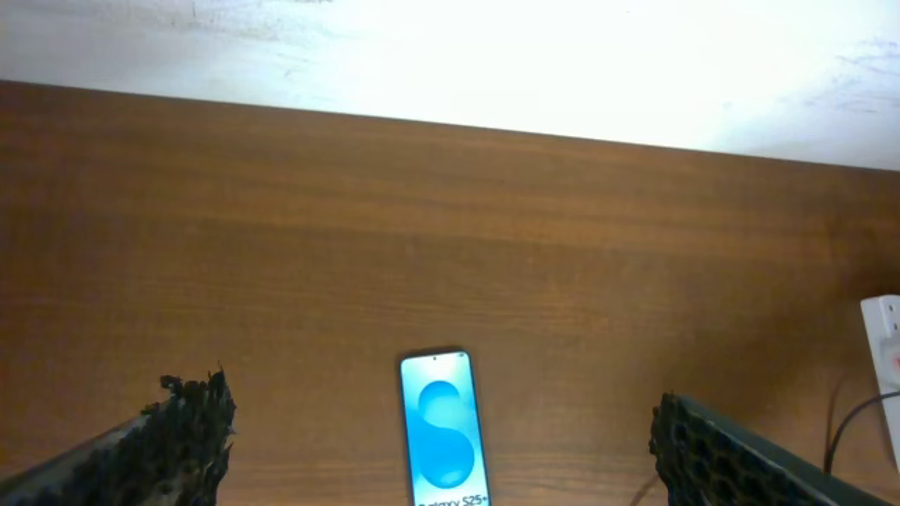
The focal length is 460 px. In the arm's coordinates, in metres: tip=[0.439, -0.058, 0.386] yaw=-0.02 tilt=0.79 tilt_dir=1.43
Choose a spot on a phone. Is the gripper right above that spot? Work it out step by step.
Phone: pixel (447, 470)
Spot straight below the gripper: (399, 409)
Error right in the picture ≈ 0.050 m
Error up in the picture ≈ -0.056 m
Picture right, in the arm's axes = (cos(yaw), sin(yaw)) = (cos(-0.02), sin(-0.02)) = (1.000, -0.020)
Picture up, in the arm's axes = (-sin(yaw), cos(yaw)) = (0.020, 1.000)
Move = error right · picture right + error up · picture up = 0.050 · (1.000, -0.020) + (-0.056) · (0.020, 1.000) = (0.049, -0.057) m
Goal = tip + move = (0.439, -0.058) + (0.049, -0.057) = (0.488, -0.115) m
Distance to move = √(0.049² + (-0.057)²) = 0.075 m
Lined up (within 0.02 m)? 0.075 ≥ 0.02, so no
